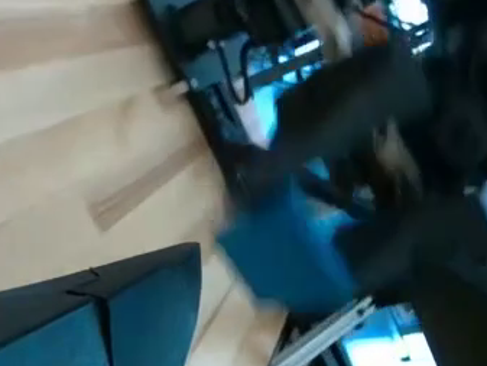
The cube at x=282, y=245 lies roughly 0.016 metres from the fingertips.
